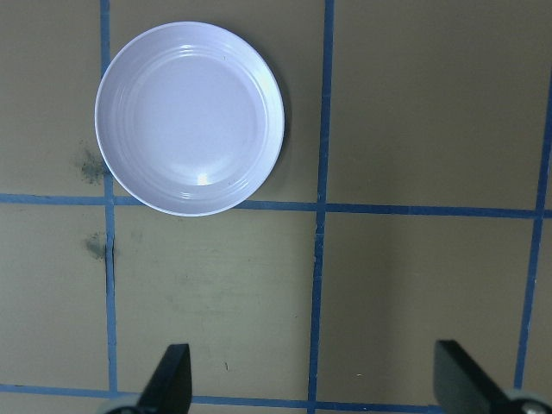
**Question:** Quick check: the plate wider than 400 mm?
**Answer:** nope

